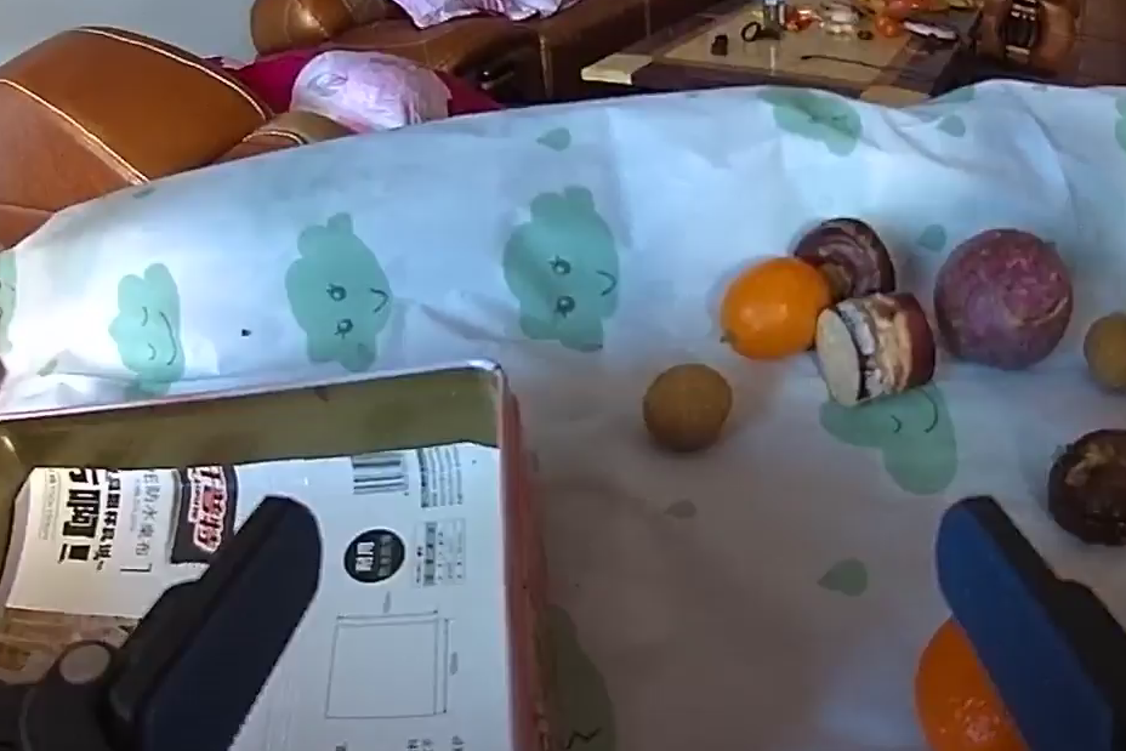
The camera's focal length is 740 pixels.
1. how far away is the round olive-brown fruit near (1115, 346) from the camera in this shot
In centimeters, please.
Approx. 22.0 centimeters
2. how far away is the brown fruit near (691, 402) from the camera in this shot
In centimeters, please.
Approx. 22.0 centimeters
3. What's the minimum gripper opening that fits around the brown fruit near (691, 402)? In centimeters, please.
Approx. 2.6 centimeters
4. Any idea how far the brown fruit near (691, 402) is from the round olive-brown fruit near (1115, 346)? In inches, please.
Approx. 6.0 inches
